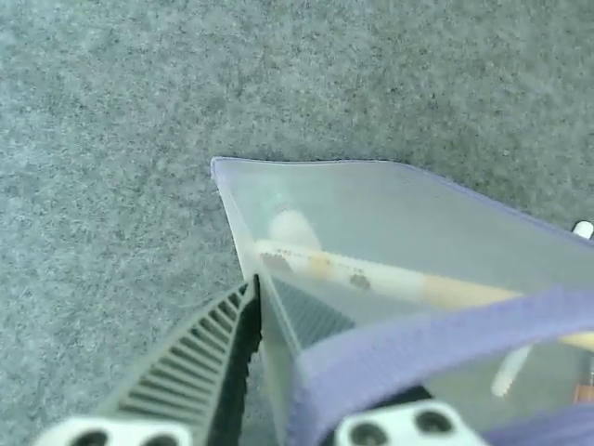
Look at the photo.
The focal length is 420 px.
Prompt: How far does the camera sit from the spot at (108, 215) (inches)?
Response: Roughly 9 inches

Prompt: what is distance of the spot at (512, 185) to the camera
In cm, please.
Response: Roughly 27 centimetres

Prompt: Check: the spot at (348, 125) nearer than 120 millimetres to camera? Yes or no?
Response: No

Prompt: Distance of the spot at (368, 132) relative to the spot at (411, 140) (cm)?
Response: Roughly 3 centimetres

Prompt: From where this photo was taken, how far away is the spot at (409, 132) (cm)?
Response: Roughly 25 centimetres

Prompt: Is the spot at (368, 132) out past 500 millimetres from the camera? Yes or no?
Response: No

